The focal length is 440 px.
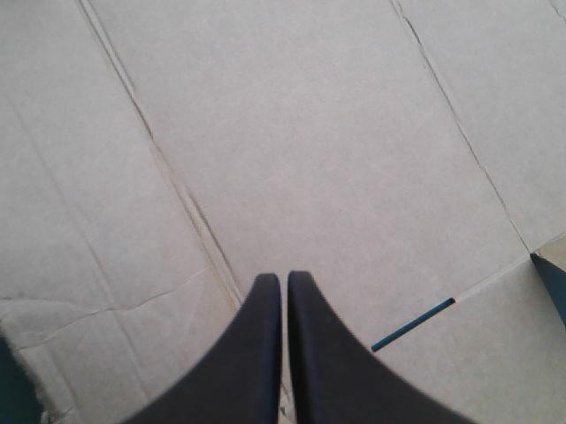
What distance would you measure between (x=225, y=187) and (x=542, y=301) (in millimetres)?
210

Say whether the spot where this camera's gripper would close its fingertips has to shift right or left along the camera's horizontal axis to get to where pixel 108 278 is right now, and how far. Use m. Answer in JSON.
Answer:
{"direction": "left", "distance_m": 0.090}

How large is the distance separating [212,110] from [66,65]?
0.080 metres

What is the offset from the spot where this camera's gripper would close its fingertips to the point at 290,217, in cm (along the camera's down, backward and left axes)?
(-1.6, -13.1, -0.5)

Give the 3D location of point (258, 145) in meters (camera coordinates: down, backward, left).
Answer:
(-0.026, -0.253, 0.012)

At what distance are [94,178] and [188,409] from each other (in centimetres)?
19.4

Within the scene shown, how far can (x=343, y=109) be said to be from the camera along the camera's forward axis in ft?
0.871

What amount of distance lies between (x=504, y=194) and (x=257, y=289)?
0.231 m

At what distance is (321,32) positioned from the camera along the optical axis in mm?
268

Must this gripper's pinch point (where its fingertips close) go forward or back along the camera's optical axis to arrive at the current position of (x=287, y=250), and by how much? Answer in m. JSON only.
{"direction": "forward", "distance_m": 0.128}

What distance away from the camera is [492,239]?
0.275m

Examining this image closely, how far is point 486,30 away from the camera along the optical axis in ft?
0.959

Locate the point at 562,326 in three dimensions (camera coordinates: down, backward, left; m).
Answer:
(0.086, -0.277, -0.177)

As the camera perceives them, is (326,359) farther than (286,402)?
No

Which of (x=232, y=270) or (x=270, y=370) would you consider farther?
(x=232, y=270)

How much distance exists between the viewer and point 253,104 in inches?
10.03

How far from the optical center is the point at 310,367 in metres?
0.073

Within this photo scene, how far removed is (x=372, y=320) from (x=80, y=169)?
0.182 meters

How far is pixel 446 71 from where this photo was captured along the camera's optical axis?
11.14 inches

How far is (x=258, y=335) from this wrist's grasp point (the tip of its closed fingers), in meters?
0.036

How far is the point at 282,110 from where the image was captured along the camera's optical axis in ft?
0.845

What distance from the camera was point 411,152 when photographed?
271 millimetres

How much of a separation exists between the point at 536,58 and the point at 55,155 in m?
0.305

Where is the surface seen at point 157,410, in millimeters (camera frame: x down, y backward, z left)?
(30, -61, 17)
